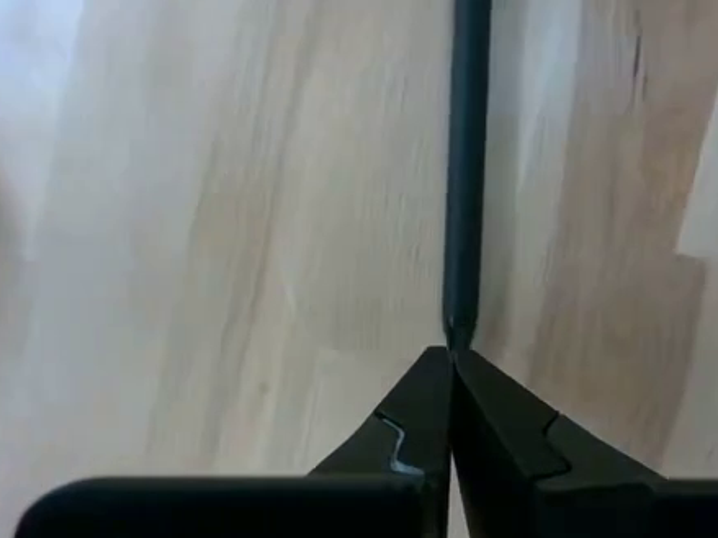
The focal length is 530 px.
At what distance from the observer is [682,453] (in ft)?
0.446

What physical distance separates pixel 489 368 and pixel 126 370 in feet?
0.382

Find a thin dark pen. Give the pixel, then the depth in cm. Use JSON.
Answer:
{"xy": [466, 147], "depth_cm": 14.1}

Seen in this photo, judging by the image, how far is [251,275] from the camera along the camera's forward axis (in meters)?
0.155

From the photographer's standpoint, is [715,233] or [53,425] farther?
[53,425]

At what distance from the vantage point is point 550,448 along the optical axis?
6.2 cm

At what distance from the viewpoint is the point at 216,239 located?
0.514 ft

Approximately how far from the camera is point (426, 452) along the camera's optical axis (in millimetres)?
62

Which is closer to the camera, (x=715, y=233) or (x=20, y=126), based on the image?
(x=715, y=233)

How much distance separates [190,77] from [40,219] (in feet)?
0.202

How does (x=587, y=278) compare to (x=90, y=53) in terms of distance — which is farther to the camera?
(x=90, y=53)

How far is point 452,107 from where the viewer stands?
143mm

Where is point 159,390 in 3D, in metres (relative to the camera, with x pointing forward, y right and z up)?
(0.160, -0.058, -0.036)

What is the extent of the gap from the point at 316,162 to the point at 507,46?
61 millimetres

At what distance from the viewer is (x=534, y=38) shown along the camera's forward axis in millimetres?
141

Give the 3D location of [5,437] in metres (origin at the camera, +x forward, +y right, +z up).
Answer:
(0.168, -0.106, -0.051)

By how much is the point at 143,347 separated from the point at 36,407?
39 millimetres

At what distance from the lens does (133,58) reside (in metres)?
0.160
